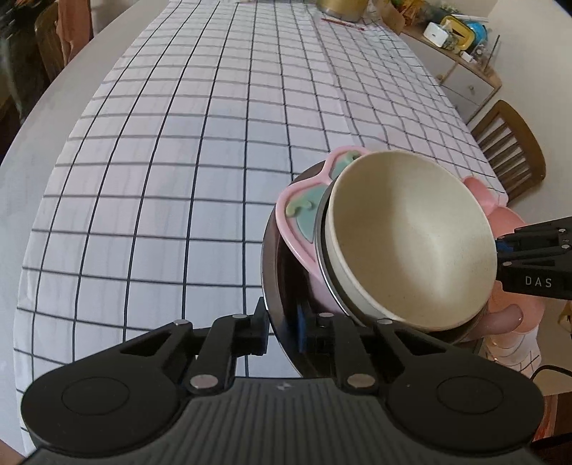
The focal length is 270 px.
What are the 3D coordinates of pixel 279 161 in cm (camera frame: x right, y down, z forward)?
(-0.4, -8.2, 27.5)

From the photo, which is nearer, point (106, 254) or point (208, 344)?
point (208, 344)

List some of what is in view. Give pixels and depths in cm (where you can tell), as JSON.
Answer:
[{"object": "cabinet", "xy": [461, 72], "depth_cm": 75.2}, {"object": "wooden chair", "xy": [511, 146]}, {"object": "cream bowl", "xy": [410, 243], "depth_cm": 16.2}, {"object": "steel plate", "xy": [273, 271]}]

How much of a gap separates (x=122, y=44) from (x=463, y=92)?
124.9cm

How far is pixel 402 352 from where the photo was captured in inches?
2.68

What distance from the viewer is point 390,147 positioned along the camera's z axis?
33.5cm

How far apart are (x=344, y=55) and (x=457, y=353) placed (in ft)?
1.83

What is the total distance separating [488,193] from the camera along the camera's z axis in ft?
0.85

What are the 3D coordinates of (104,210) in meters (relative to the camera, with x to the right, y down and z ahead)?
(-0.165, -0.026, 0.207)

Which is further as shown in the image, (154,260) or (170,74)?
(170,74)

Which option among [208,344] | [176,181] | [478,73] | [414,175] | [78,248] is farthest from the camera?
[478,73]

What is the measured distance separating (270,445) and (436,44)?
1.15m

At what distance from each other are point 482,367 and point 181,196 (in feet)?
0.80

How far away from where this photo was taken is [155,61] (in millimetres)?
308

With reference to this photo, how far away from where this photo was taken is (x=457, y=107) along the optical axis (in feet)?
3.07

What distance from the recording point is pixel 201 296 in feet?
0.66

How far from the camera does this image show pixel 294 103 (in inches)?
12.73

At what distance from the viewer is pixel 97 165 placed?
0.22 metres
